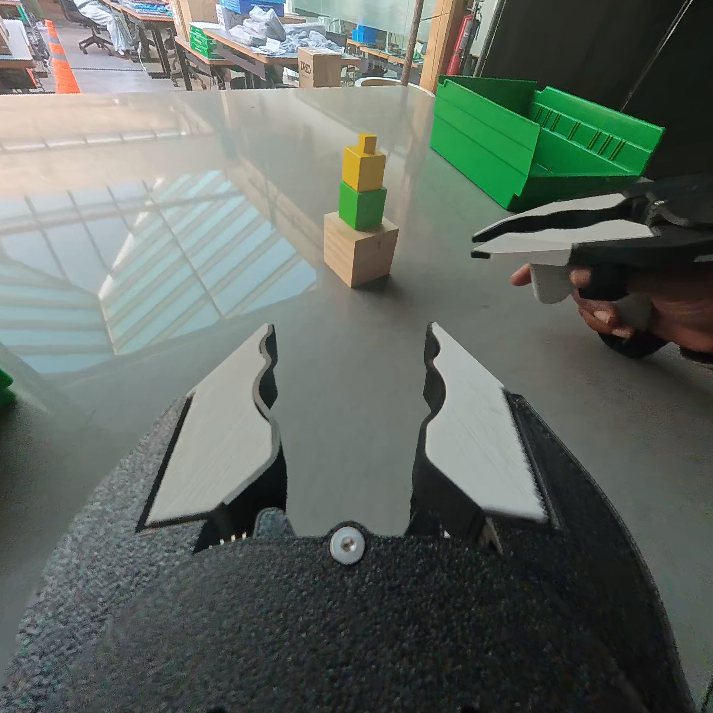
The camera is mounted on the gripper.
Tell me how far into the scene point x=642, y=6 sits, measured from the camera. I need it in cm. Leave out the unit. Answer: 127.8
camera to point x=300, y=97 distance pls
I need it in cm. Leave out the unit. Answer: 73.0
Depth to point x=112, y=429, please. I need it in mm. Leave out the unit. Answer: 184
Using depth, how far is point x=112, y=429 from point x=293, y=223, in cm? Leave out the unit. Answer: 27.8
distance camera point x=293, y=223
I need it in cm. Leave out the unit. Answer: 35.8
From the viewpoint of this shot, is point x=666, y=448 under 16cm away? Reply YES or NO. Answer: NO
